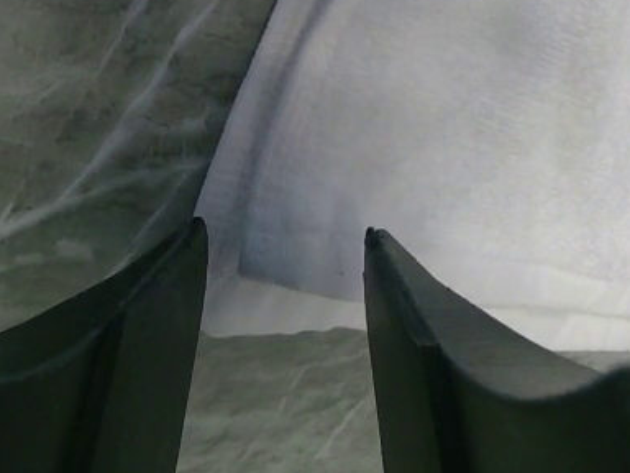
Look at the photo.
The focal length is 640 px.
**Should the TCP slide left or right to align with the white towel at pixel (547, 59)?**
right

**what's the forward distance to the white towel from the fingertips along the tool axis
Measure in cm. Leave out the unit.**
5.5

